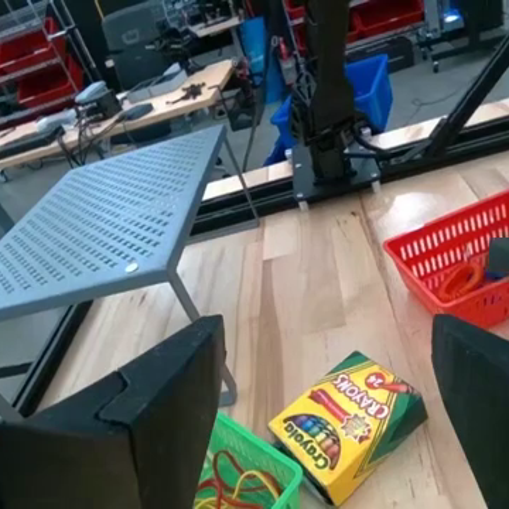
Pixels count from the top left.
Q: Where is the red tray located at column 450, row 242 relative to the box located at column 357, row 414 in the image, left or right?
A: right
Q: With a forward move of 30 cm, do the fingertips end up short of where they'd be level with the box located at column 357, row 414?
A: nope
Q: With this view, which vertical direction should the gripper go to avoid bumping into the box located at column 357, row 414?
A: up
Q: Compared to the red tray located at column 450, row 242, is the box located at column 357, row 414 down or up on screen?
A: down
